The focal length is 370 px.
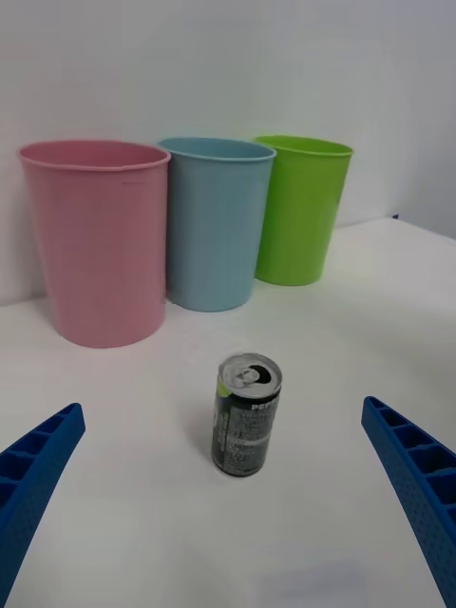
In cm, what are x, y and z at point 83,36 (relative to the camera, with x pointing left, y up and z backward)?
(16.9, 31.7, -43.5)

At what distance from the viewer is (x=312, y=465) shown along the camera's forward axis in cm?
34.8

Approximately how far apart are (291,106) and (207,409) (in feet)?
1.792

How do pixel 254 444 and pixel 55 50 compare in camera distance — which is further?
pixel 55 50

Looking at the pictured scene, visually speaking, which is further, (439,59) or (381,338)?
(439,59)

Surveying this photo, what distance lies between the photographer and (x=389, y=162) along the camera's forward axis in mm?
909

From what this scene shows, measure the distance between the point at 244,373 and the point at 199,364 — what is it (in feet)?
0.539

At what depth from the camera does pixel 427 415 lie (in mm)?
410

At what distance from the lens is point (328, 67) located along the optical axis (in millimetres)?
660

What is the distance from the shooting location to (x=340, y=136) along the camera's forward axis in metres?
0.763

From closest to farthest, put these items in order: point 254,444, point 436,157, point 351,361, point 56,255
1. point 254,444
2. point 56,255
3. point 351,361
4. point 436,157

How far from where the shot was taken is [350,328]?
550 mm

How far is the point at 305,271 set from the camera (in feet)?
2.102

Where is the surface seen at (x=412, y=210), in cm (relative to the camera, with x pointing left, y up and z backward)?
(-54.2, 27.8, -108.1)

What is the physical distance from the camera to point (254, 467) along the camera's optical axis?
330mm

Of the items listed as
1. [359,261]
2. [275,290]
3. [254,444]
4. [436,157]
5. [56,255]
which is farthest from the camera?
[436,157]

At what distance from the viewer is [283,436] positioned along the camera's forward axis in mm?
375

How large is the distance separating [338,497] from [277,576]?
0.087 meters

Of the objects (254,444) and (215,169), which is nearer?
(254,444)

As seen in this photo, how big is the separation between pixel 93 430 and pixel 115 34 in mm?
463

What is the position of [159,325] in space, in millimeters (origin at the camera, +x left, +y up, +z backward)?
(93, -27, -512)

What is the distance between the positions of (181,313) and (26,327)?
0.693ft

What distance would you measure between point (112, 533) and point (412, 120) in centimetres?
100.6
